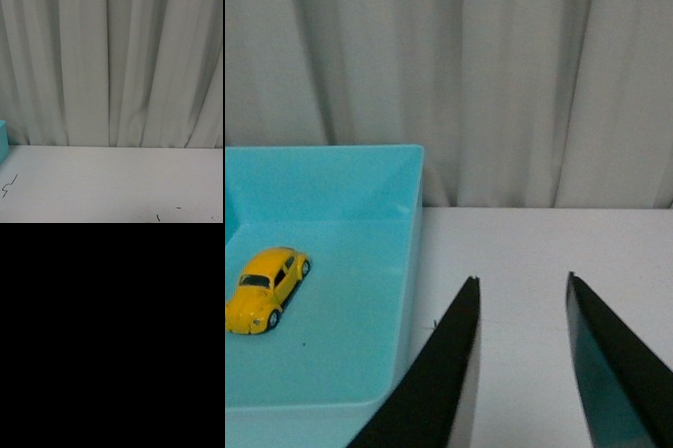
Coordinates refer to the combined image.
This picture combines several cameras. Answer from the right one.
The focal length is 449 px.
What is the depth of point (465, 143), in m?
0.534
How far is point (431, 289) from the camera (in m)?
0.460
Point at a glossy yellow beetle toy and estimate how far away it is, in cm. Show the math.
Position in the image: (264, 290)
Endpoints: (238, 333), (288, 248)
Size in the image = sqrt((288 - 238)^2 + (333 - 248)^2) = 99 px
True size ≈ 9.0 cm
Depth = focal length * true size / size in the image = 449 * 9.0 / 99 = 40.8 cm
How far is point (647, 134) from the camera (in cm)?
52.4
